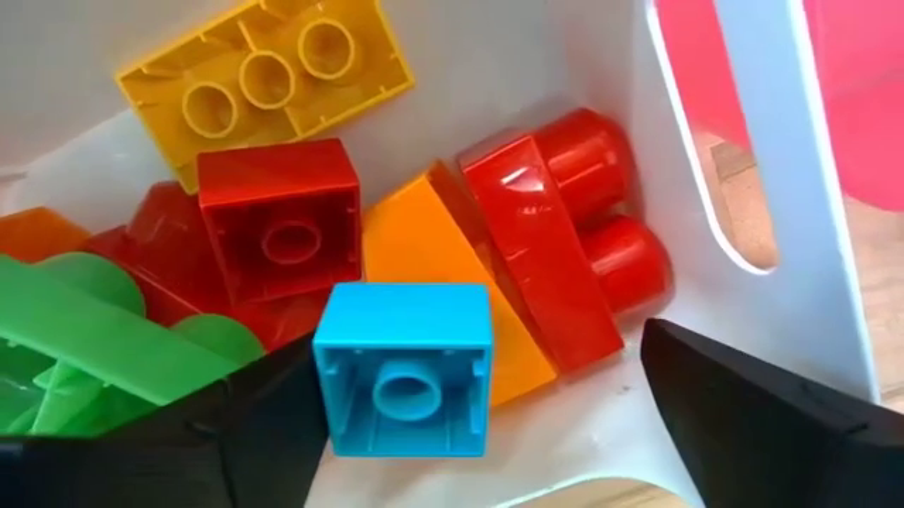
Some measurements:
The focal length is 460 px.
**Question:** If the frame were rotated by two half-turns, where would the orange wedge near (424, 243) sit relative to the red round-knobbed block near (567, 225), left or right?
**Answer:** left

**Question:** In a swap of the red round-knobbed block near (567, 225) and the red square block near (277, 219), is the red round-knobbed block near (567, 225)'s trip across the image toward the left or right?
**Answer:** left

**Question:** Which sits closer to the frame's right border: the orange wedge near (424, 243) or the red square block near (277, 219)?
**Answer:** the orange wedge

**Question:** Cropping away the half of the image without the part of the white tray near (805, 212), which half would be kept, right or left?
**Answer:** right

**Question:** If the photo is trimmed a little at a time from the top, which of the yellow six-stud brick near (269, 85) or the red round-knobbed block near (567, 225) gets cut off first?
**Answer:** the yellow six-stud brick

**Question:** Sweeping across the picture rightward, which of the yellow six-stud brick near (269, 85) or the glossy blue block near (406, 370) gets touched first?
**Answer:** the yellow six-stud brick

